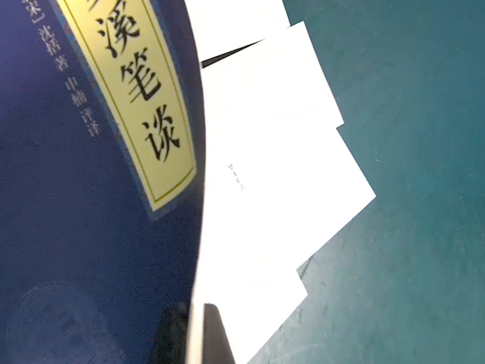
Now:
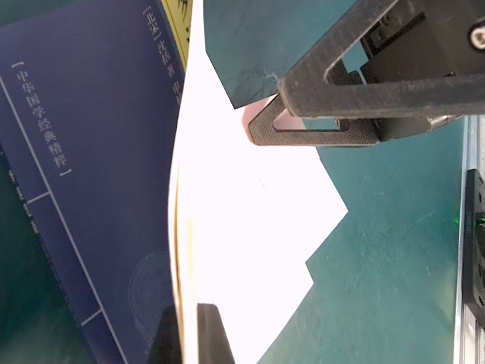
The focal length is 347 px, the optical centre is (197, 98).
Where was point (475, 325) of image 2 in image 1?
out of view
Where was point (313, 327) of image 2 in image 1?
[383, 360]
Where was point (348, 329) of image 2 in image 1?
[429, 360]
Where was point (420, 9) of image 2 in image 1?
moved
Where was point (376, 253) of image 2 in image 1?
[476, 270]
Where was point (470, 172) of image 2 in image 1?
out of view
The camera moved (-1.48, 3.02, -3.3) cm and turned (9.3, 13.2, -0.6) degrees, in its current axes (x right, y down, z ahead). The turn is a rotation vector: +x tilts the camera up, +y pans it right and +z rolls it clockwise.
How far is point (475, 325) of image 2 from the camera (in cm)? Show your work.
Same point in image 1: out of view, so can't triangulate
Depth by eye ≈ 34.1 cm
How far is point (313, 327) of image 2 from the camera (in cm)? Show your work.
Same point in image 1: (383, 360)
Lens distortion: small, but non-square pixels can throw off triangulation
Depth by eye ≈ 21.0 cm
